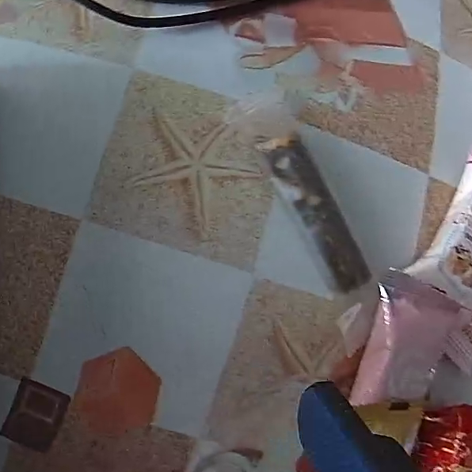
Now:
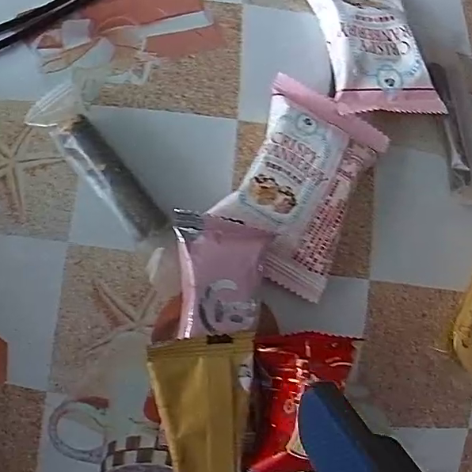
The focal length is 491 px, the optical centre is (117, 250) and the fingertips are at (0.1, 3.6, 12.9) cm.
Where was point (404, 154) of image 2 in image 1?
out of view
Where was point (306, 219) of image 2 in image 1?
out of view
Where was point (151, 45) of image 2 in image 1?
[356, 70]
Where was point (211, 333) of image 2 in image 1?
[394, 399]
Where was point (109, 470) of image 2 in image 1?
out of view
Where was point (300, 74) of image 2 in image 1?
out of view
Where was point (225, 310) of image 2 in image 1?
[408, 376]
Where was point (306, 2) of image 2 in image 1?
out of view
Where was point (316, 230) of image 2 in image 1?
out of view
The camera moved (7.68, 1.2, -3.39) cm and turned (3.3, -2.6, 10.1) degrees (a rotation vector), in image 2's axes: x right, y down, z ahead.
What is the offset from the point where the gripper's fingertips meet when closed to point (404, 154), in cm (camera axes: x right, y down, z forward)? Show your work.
In image 1: out of view, so can't triangulate
Estimated depth: about 18.9 cm
Right of the camera: about 12.8 cm
Down from the camera: about -4.3 cm
Offset = (right, down, depth) - fingertips = (12.8, -4.3, 18.9) - (0.1, 3.6, 12.9) = (12.7, -7.9, 6.0) cm
Between the fingers? no
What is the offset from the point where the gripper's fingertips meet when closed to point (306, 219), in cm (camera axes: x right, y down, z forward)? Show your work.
In image 1: out of view, so can't triangulate
Estimated depth: about 18.8 cm
Right of the camera: about 7.6 cm
Down from the camera: about -1.2 cm
Offset = (right, down, depth) - fingertips = (7.6, -1.2, 18.8) - (0.1, 3.6, 12.9) = (7.5, -4.8, 5.9) cm
Between the fingers? no
